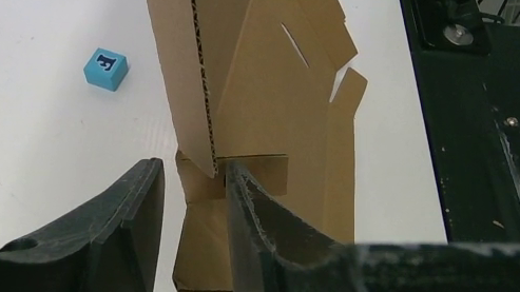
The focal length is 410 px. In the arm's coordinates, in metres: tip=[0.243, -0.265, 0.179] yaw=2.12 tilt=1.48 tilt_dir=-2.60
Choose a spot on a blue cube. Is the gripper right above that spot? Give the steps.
Blue cube: at (107, 69)
Spot straight below the gripper: (193, 165)
Error right in the image ≈ -0.081 m
Error up in the image ≈ 0.173 m
Image right, in the arm's axes = (cos(yaw), sin(yaw)) = (cos(2.12), sin(2.12)) = (-0.522, 0.853)
Image up, in the arm's axes = (-sin(yaw), cos(yaw)) = (-0.853, -0.522)
Move = error right × image right + error up × image up = -0.081 × (-0.522, 0.853) + 0.173 × (-0.853, -0.522) = (-0.105, -0.159) m
Target = tip + move = (0.243, -0.265) + (-0.105, -0.159) = (0.138, -0.424) m
Distance to move = √((-0.105)² + (-0.159)²) = 0.191 m
Lined up (within 0.02 m)? 0.191 ≥ 0.02, so no
